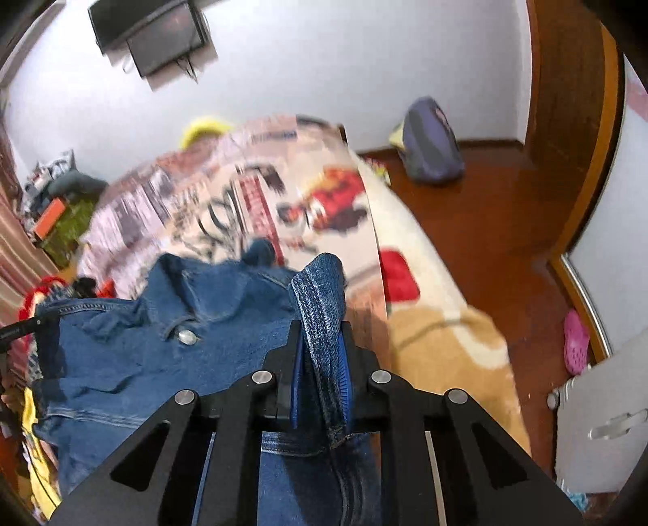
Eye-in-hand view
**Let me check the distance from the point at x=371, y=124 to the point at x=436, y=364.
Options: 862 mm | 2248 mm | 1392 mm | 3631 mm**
1392 mm

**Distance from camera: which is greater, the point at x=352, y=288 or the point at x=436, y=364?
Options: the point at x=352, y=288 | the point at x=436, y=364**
the point at x=352, y=288

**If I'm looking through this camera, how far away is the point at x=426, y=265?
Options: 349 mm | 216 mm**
349 mm

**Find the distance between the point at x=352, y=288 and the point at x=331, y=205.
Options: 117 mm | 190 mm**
190 mm

